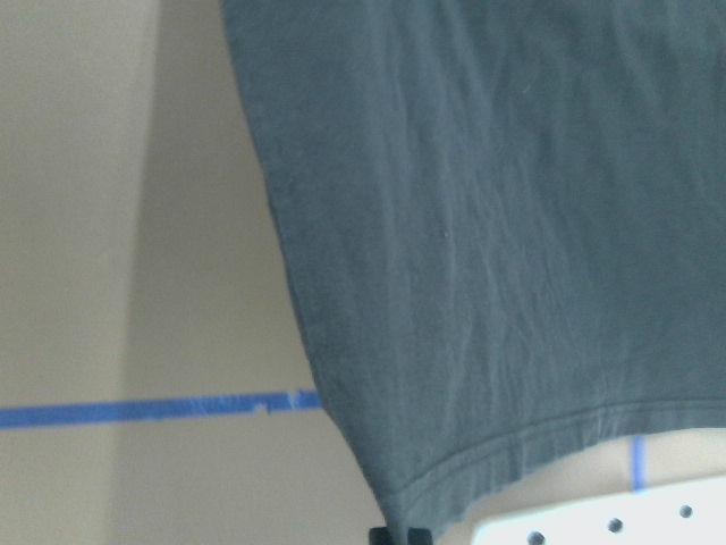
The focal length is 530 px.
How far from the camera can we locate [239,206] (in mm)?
262

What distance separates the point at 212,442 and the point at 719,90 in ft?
1.267

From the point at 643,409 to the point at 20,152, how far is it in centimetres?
36.6

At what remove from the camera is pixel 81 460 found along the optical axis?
0.240m

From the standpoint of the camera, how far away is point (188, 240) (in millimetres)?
257

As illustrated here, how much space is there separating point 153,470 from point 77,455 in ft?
0.111

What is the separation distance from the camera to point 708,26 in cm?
35.1

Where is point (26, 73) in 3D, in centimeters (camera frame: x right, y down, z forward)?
(-15.3, -9.2, 23.8)

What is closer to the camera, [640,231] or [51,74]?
[51,74]

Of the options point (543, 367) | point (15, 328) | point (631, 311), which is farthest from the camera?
point (631, 311)

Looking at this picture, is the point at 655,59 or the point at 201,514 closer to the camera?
the point at 201,514

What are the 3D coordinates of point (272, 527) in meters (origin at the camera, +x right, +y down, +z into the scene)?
(-0.046, 0.127, 0.265)

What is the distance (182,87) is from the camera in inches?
10.10

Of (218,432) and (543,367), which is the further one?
(543,367)

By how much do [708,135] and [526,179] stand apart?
14.7cm

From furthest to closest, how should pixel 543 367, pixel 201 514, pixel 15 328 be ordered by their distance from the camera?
pixel 543 367 → pixel 201 514 → pixel 15 328

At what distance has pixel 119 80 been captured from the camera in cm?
24.9

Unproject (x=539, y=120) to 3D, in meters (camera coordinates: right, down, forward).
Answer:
(0.104, -0.092, 0.313)

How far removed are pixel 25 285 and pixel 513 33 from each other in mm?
289

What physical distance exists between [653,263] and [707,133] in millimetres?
99

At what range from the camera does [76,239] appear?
0.795ft

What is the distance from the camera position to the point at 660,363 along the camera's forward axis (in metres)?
0.332

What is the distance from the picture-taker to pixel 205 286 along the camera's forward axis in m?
0.258
